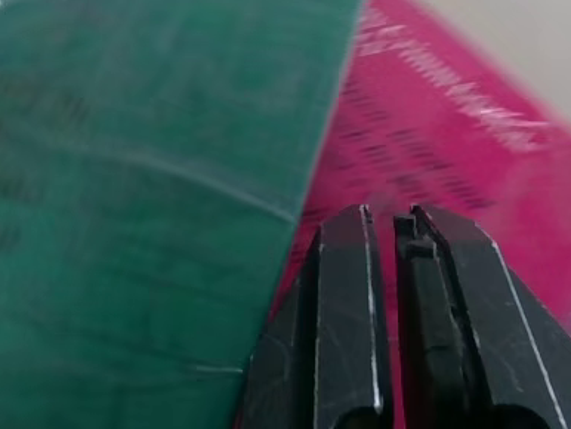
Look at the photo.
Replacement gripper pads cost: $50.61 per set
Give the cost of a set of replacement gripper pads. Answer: $50.61 per set
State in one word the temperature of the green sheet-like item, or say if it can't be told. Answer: Unknown
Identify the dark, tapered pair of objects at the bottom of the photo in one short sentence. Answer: They are the jaws of a gripper.
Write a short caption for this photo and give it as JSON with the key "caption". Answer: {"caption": "Dark gripper jaws in front of a green item and a pink item with blurry print"}
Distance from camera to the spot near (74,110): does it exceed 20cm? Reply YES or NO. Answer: NO
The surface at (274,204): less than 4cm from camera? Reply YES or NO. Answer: NO
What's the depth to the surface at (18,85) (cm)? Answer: 9.3cm
